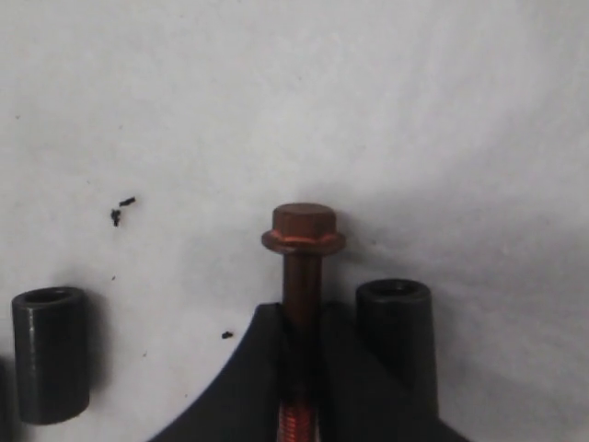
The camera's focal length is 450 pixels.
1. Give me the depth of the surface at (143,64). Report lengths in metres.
approx. 0.126 metres
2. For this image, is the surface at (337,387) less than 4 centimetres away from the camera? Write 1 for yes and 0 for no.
0
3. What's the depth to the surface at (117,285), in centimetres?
approx. 13.8 centimetres
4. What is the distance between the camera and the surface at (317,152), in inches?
approx. 4.8 inches
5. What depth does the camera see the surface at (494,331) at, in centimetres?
approx. 12.3 centimetres
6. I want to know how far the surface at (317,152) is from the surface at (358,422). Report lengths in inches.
approx. 2.8 inches
